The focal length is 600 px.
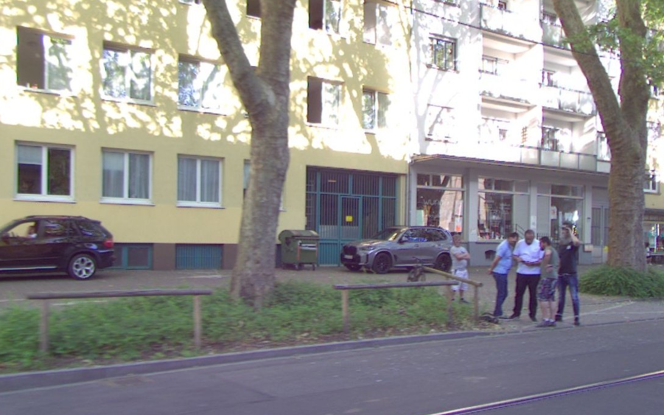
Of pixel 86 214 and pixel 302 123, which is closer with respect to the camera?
pixel 86 214

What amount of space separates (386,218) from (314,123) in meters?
5.47

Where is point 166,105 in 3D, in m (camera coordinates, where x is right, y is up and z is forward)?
(-5.81, 3.42, 20.78)

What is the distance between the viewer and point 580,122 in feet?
111

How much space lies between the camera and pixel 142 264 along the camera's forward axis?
804 inches

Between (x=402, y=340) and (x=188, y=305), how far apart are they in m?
3.28

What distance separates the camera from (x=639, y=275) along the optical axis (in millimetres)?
16700

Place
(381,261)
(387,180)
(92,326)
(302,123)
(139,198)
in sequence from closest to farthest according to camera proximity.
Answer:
(92,326) → (139,198) → (381,261) → (302,123) → (387,180)

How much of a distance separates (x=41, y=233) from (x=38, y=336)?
1048cm

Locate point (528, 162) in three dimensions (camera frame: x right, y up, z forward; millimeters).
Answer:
(9129, 2020, 28731)

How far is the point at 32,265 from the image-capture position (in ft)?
52.4

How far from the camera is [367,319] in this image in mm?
10389

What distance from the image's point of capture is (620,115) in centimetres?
1702

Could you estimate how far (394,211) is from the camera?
87.6 feet

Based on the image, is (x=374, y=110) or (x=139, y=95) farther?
(x=374, y=110)

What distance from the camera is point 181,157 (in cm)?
2142

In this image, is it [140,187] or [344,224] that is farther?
[344,224]

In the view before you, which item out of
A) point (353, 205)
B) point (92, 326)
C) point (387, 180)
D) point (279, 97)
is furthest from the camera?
point (387, 180)

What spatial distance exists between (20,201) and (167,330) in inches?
501

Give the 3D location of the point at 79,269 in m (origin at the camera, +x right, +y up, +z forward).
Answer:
(-7.10, -1.68, 16.40)

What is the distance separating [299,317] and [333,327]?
3.41 feet

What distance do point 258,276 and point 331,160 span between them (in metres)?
14.1

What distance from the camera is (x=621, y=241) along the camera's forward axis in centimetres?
1704
